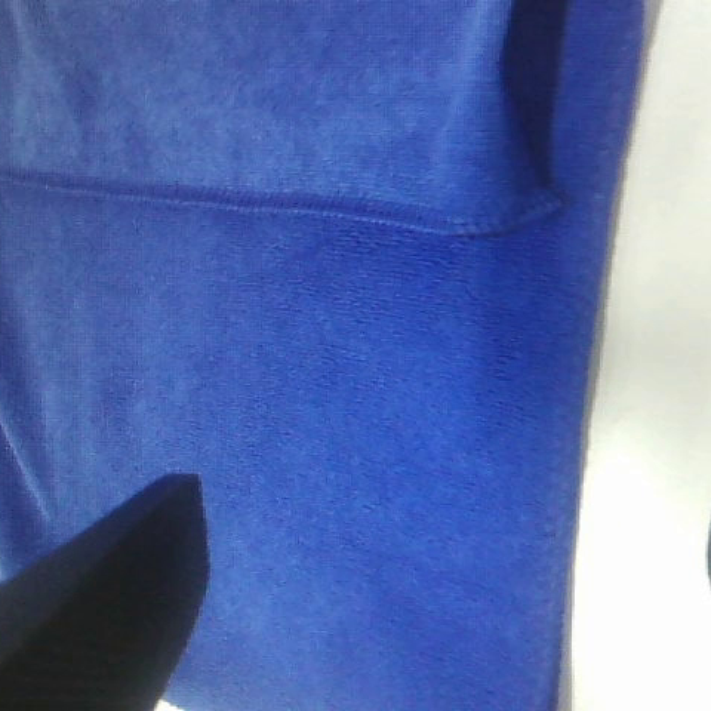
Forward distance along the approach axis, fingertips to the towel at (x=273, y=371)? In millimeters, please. 85
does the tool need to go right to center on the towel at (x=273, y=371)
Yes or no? no
